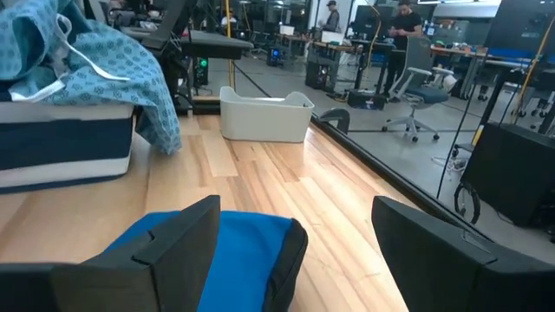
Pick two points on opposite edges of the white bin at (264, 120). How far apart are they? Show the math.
Actual size ≈ 18.0 cm
Edges: (221, 112), (309, 119)
Size in the image = √((309 − 221)² + (119 − 112)²) = 88 px
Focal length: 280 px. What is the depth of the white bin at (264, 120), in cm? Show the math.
Depth = focal length × actual size / size in the image = 280 × 18.0 / 88 = 57.3 cm
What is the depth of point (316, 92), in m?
4.88
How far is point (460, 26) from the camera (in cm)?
428.3
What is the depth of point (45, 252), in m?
0.27
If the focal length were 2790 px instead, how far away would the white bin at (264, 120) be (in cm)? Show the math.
Depth = focal length × actual size / size in the image = 2790 × 18.0 / 88 = 570.7 cm
